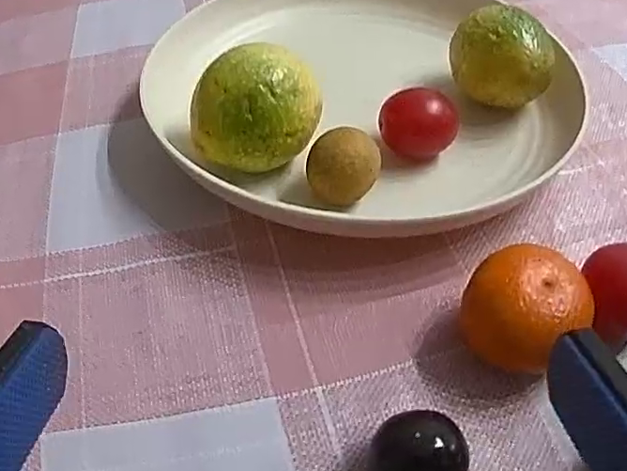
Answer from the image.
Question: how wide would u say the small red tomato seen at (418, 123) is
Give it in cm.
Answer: 3.2 centimeters.

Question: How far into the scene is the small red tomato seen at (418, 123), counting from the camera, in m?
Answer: 0.215 meters.

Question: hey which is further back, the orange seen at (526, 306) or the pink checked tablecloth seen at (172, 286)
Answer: The pink checked tablecloth.

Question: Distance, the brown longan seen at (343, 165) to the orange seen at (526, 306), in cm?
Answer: 7.9 centimeters.

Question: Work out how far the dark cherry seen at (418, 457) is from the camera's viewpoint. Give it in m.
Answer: 0.124 meters.

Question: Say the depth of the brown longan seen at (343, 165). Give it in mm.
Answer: 197 millimeters.

